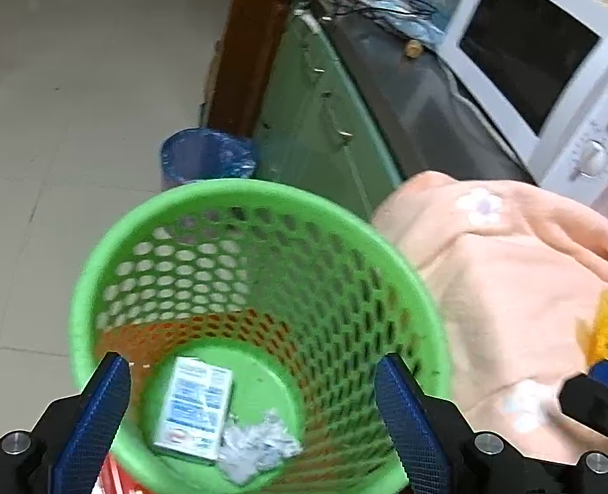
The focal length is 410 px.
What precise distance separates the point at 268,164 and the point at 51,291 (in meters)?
0.650

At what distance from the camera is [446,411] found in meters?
0.090

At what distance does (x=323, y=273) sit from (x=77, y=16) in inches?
98.43

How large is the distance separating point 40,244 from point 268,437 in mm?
944

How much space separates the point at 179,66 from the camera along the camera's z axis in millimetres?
1808

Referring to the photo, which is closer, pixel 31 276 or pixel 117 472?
pixel 117 472

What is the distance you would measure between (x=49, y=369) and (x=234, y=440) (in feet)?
2.201

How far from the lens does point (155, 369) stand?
42.5 cm

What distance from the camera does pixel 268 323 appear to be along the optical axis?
0.454 meters

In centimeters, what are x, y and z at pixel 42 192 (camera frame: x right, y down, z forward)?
(-80.9, -17.6, 110.2)

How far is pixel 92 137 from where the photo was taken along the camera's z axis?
132.3 centimetres

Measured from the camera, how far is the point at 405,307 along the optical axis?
33.1 centimetres

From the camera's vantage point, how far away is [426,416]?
0.292 feet

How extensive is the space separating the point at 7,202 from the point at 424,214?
3.987 feet

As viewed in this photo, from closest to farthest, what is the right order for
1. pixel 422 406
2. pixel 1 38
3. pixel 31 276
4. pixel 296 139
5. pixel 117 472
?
1. pixel 422 406
2. pixel 117 472
3. pixel 296 139
4. pixel 31 276
5. pixel 1 38

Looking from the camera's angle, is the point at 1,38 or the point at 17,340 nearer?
the point at 17,340

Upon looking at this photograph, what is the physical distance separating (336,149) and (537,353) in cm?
41.7

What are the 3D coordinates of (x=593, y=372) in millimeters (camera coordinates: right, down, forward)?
(172, 71, 191)

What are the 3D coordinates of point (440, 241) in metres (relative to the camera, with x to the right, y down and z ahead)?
(0.118, -0.005, 0.344)

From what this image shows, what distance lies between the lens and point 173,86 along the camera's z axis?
1681 millimetres

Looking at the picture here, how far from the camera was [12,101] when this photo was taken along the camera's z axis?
1.313 m

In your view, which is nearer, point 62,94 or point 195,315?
point 195,315

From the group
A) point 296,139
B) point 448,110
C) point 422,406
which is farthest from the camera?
point 296,139
